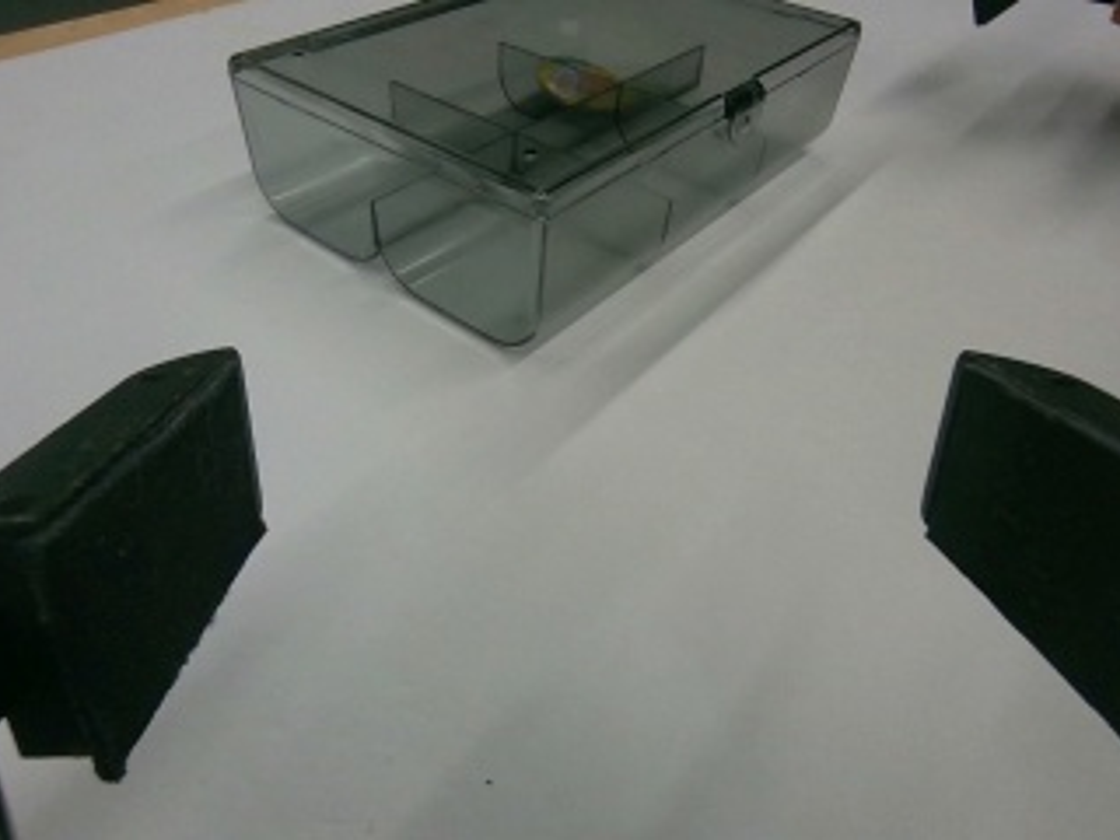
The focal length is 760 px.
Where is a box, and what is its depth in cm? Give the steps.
Position in the image: (502, 141)
Opposite edges: (257, 173), (775, 173)
Apparent size = 775 - 257 = 518 px
True size ≈ 18.1 cm
Distance = focal length * true size / apparent size = 760 * 18.1 / 518 = 26.6 cm
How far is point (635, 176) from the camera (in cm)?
19.7
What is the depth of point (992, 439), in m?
0.083
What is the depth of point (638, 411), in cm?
19.5
